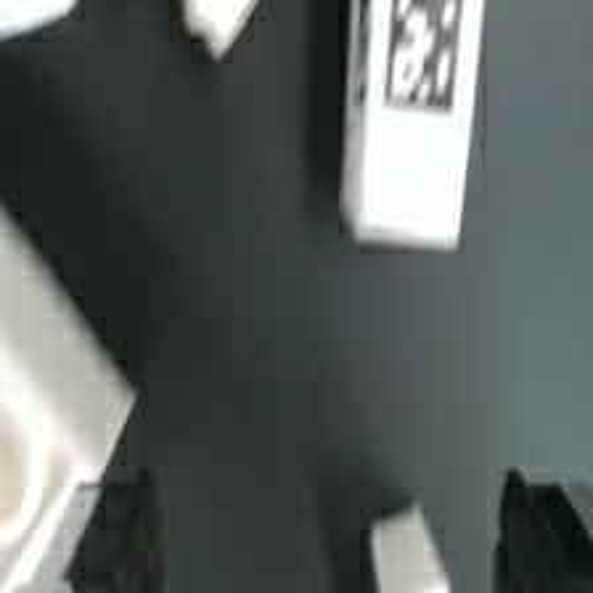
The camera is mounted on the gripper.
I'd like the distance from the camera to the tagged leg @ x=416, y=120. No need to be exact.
12 centimetres
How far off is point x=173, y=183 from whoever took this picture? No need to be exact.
14 centimetres
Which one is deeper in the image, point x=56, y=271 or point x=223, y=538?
Point x=223, y=538
